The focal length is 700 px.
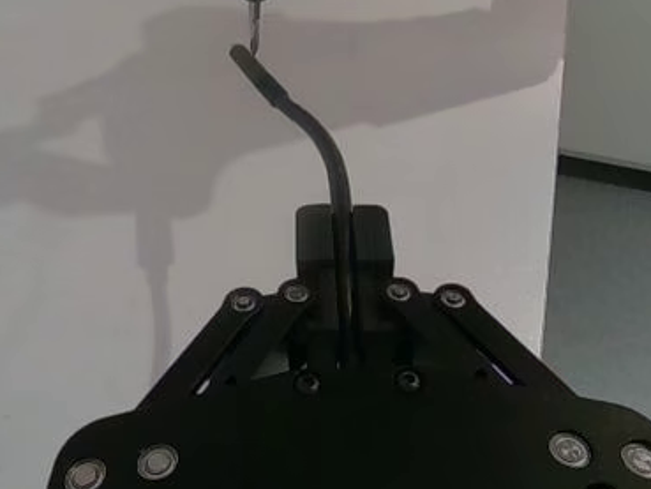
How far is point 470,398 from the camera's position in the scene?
0.374 ft

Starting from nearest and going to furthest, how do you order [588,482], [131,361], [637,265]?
[588,482], [131,361], [637,265]

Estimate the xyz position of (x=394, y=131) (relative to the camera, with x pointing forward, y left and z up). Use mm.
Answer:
(344, -34, 56)

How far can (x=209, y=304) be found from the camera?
298 mm

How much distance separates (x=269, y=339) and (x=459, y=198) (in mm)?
202

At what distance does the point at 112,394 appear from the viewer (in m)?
0.277

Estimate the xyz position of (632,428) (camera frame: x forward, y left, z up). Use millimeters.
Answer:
(108, -46, -27)

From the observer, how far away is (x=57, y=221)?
1.040ft

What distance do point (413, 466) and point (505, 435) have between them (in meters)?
0.015

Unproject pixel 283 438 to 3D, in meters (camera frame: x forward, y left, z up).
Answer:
(0.108, 0.006, -0.029)

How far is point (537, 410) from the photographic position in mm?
112

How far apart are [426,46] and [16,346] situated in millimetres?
252

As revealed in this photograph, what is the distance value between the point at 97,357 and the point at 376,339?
0.175 meters

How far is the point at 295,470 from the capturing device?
0.104 metres

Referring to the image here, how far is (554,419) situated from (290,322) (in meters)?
0.054

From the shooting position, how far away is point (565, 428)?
0.109 metres

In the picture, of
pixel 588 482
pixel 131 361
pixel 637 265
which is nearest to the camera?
pixel 588 482

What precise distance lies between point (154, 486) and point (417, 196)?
23.9 centimetres

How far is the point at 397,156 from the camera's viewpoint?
1.102ft

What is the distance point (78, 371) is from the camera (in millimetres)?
285

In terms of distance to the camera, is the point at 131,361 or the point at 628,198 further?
the point at 628,198

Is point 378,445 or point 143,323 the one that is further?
point 143,323

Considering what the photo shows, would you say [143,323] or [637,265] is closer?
[143,323]
